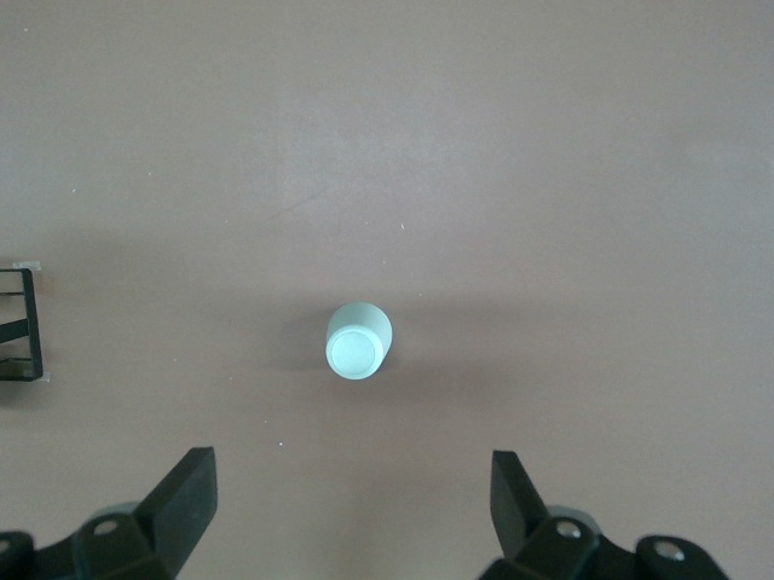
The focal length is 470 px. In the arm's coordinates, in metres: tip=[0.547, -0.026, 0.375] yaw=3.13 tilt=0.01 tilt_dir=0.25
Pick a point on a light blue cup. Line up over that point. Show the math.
Light blue cup: pixel (358, 326)
Going straight down, the gripper lands at: (380, 304)
Offset right in the picture ≈ -0.020 m
Offset up in the picture ≈ -0.010 m
Picture right, in the arm's axes = (cos(yaw), sin(yaw)) = (cos(3.13), sin(3.13)) = (-1.000, 0.012)
Picture up, in the arm's axes = (-sin(yaw), cos(yaw)) = (-0.012, -1.000)
Move = offset right * picture right + offset up * picture up = -0.020 * (-1.000, 0.012) + (-0.010) * (-0.012, -1.000) = (0.020, 0.010) m
Goal = tip + move = (0.547, -0.026) + (0.020, 0.010) = (0.567, -0.016) m
Length of the move = sqrt(0.020^2 + 0.010^2) = 0.022 m
Lined up before moving (within 0.02 m)? 0.022 >= 0.02, so no
